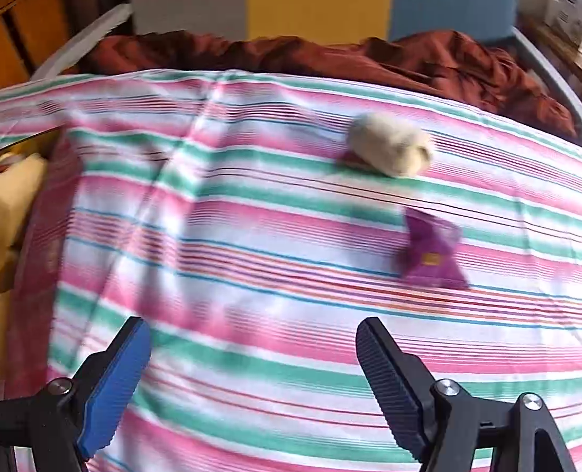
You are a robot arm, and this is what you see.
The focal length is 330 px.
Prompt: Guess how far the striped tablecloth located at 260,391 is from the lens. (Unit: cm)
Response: Measured from the camera, the striped tablecloth located at 260,391 is 18.6 centimeters away.

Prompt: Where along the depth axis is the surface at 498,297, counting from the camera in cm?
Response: The distance between the lens and the surface at 498,297 is 22.3 centimeters.

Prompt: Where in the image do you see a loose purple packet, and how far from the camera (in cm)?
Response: 432,251, 22.1 centimeters

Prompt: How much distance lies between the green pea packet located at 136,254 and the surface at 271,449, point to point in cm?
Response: I don't see a green pea packet.

